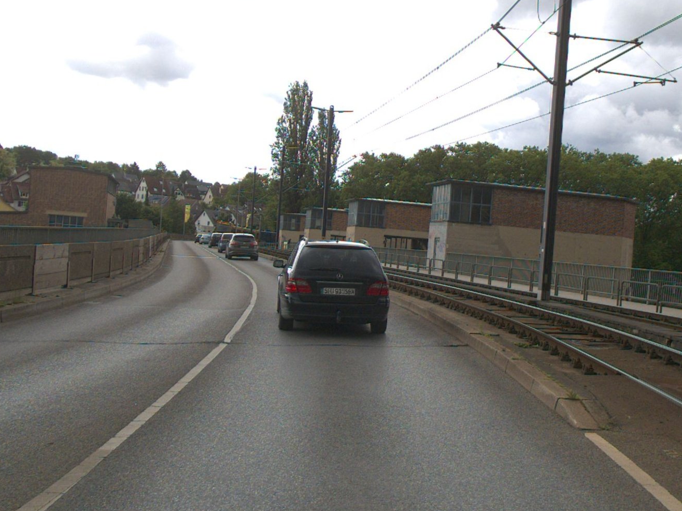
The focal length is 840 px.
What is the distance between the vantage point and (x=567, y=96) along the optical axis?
69.1ft

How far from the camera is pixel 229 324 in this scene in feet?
45.3

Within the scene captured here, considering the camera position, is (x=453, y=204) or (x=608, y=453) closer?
(x=608, y=453)

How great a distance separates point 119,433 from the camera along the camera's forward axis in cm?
654

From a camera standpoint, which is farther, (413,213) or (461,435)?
(413,213)

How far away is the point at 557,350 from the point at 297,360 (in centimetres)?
398

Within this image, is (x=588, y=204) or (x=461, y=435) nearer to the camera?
(x=461, y=435)

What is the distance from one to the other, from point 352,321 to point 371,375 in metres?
3.27

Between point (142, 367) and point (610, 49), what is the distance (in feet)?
58.3

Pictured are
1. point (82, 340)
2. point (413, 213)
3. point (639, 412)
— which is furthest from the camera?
point (413, 213)

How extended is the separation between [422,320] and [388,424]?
28.7 ft

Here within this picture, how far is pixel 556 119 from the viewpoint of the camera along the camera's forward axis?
20991 mm

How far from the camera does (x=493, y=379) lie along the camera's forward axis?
9.40m

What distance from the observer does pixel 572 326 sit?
49.5 ft

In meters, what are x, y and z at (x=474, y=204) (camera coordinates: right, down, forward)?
(9.00, -3.29, 56.18)

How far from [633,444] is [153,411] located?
4.00 metres

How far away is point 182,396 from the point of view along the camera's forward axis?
7.96 m

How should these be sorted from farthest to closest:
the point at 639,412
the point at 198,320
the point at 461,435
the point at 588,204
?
1. the point at 588,204
2. the point at 198,320
3. the point at 639,412
4. the point at 461,435

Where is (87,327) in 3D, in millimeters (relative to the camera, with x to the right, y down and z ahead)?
(-3834, 1041, 12853)

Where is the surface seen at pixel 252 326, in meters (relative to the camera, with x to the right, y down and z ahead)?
(-1.42, 1.10, 13.58)

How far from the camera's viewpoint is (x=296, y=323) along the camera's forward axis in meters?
13.4

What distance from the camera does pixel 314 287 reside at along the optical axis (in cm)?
1247

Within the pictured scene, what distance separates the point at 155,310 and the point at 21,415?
8577 millimetres
